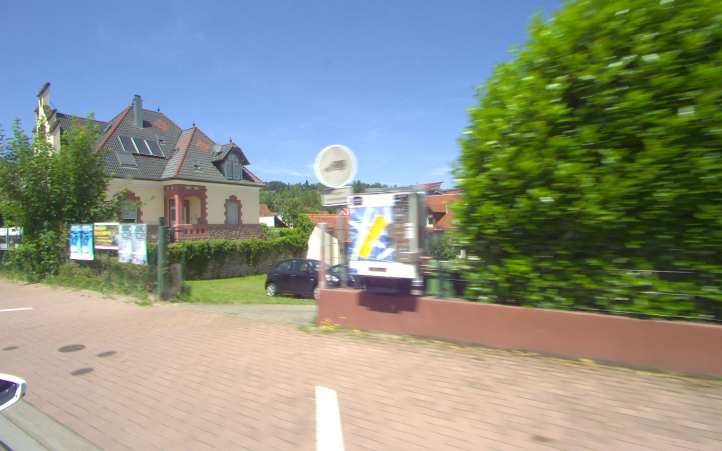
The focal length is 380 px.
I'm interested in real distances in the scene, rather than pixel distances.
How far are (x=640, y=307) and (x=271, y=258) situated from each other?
30.0 meters

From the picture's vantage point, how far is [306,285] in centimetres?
1363

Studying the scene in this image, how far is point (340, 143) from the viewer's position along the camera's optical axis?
18.2 ft

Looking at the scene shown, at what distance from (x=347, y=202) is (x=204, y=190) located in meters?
31.2

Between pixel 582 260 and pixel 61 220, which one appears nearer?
pixel 582 260

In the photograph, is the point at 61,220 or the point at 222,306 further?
the point at 61,220

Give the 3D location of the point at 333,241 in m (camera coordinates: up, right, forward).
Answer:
(-1.31, -2.28, 31.71)

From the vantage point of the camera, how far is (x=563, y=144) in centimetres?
399

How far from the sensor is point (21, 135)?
10.5 metres

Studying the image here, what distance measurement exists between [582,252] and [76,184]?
1390 cm

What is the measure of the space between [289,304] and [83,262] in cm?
563

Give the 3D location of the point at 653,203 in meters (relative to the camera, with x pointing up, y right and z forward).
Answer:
(0.20, 2.71, 3.51)

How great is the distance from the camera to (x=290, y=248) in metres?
33.3

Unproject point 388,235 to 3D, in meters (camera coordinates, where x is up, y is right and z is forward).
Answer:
(-0.12, 0.33, 4.63)

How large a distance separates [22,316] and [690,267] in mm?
9649

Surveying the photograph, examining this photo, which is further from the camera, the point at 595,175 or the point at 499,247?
the point at 499,247

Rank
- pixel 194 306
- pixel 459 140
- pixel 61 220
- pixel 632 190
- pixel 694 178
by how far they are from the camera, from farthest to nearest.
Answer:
pixel 61 220 > pixel 194 306 > pixel 459 140 > pixel 632 190 > pixel 694 178

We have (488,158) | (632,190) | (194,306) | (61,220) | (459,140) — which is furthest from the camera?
(61,220)

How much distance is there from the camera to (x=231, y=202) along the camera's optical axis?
36.0 m

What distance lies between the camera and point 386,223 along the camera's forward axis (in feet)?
15.5

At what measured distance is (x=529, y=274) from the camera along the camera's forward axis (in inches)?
164

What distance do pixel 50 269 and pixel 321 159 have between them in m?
10.1

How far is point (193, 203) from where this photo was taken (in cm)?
3461
